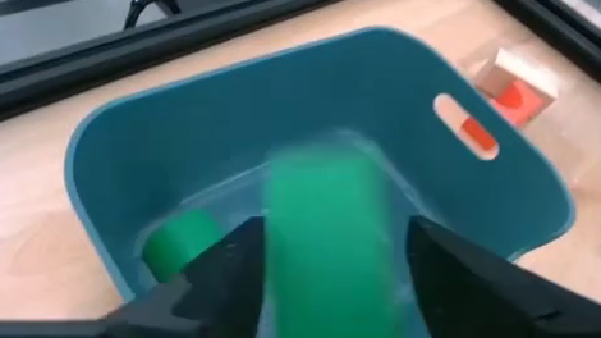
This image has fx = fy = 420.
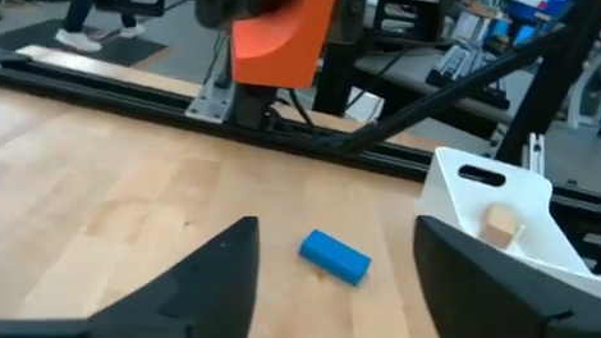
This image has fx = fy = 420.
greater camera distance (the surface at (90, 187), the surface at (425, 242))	The surface at (90, 187).
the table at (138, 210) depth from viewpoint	14.9 inches.
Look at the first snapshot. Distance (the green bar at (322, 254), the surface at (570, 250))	10.5 inches.
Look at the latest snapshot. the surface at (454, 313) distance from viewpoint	3.3 inches.
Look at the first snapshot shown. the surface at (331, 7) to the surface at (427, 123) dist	6.9 inches.
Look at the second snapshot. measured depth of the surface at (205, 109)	21.8 inches.
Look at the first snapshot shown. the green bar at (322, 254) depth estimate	4.1 inches.
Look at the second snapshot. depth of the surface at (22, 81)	20.2 inches.
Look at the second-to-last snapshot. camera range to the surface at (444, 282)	3.3 inches.
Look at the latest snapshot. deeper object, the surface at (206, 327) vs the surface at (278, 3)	The surface at (278, 3).
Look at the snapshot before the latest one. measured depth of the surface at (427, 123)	9.9 inches.
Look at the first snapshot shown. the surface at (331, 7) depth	14.6 inches.
